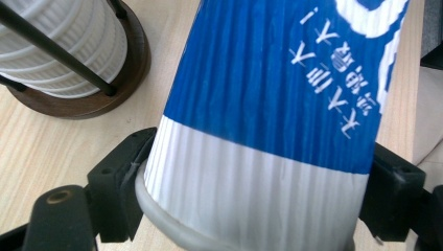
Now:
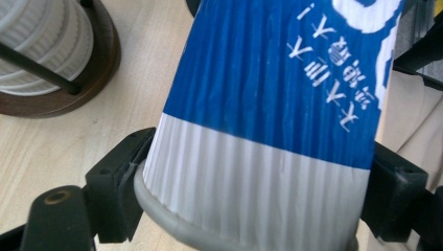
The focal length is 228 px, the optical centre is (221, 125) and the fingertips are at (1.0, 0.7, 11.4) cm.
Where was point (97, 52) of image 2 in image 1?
[130, 57]
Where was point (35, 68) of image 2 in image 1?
[81, 69]
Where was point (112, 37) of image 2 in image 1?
[143, 43]
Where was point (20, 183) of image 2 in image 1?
[64, 178]
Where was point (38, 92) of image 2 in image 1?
[80, 94]
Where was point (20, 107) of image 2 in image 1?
[65, 108]
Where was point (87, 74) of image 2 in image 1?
[122, 77]
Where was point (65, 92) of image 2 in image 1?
[103, 94]
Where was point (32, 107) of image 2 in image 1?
[76, 108]
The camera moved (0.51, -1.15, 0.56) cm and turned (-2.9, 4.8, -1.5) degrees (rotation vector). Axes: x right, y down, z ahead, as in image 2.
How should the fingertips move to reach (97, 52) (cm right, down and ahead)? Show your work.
Same point in image 1: (130, 57)
Lens distortion: small
With the camera's turn undone = (130, 57) rotated by (2.9, -4.8, 1.5) degrees = (107, 39)
Disparity in y = 39 − 52 = -13 px
Pixels from centre = 39 − 125 = -86 px
Depth = (focal length × move down − pixels from centre × move ahead) / disparity = (228 × (-1.15) − (-86) × 0.56) / (-13) = (-262.2 − (-48.16)) / (-13) = -214.04 / (-13) = 16.5 cm
Right of the camera = (x − centre x) × depth / focal length = (97 − 221) × 16.5 / 228 = -9.0 cm
Down from the camera = (y − centre y) × depth / focal length = (52 − 125) × 16.5 / 228 = -5.3 cm
From the fingertips = (right, down, depth) − fingertips = (-9.0, -5.3, 16.5) − (1.0, 0.7, 11.4) = (-10.0, -6.0, 5.1) cm
Would the fingertips close on that exact spot? no
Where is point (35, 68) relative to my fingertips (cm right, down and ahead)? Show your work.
Same point in image 1: (81, 69)
Lens distortion: small
With the camera's turn undone = (81, 69) rotated by (2.9, -4.8, 1.5) degrees = (53, 49)
Disparity in y = 49 − 68 = -19 px
Pixels from centre = 49 − 125 = -76 px
Depth = (focal length × move down − pixels from centre × move ahead) / disparity = (228 × (-1.15) − (-76) × 0.56) / (-19) = (-262.2 − (-42.56)) / (-19) = -219.64 / (-19) = 11.6 cm
Right of the camera ≈ -9.7 cm
Down from the camera ≈ -2.9 cm
From the fingertips = (right, down, depth) − fingertips = (-9.7, -2.9, 11.6) − (1.0, 0.7, 11.4) = (-10.7, -3.6, 0.2) cm
Would the fingertips close on that exact spot? no
